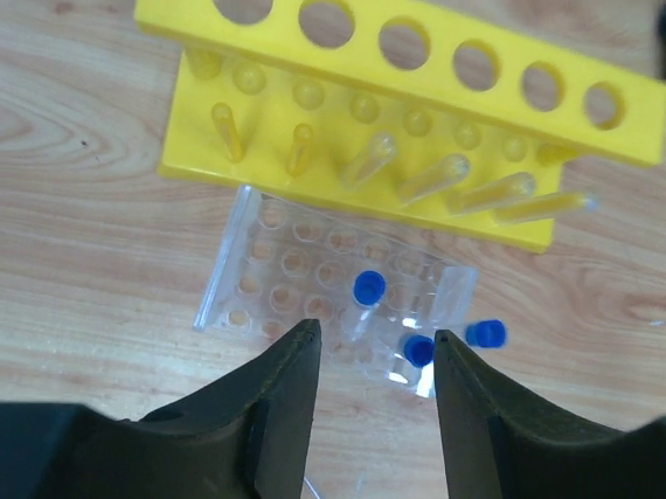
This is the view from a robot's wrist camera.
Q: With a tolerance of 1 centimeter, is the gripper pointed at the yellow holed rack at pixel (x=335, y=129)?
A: no
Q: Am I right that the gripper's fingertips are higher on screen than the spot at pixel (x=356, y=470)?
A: Yes.
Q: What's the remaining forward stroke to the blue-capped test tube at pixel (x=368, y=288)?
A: The fingertips would come level with the blue-capped test tube at pixel (x=368, y=288) after a forward move of 3.8 centimeters.
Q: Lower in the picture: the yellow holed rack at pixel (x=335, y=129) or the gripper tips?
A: The gripper tips are lower in the picture.
